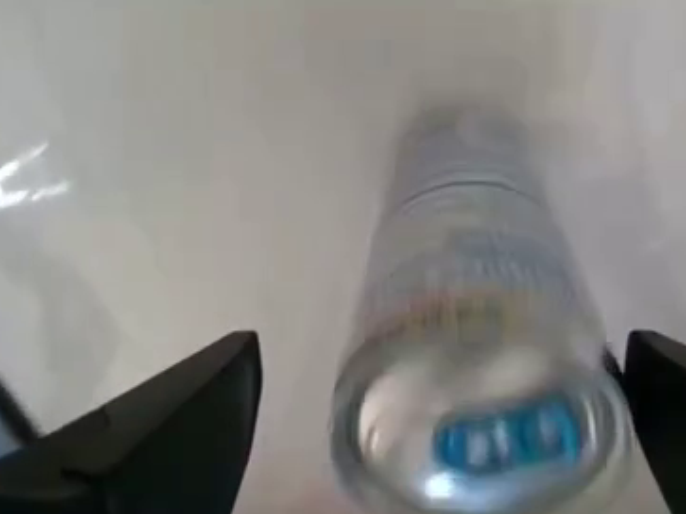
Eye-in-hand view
The depth of the spot at pixel (2, 278) is 10.2 in.
Measured from the camera, the spot at pixel (480, 25) is 7.2 in away.
The distance from the camera to the spot at pixel (19, 14) is 8.1 in.
The spot at pixel (74, 375) sits 11.0 in from the camera.
From the viewpoint of this photo, the spot at pixel (118, 365) is 10.7 in away.
The z-distance from the camera to the spot at pixel (222, 297) is 9.7 in.
As far as I can tell, the spot at pixel (293, 373) is 10.2 in from the camera.
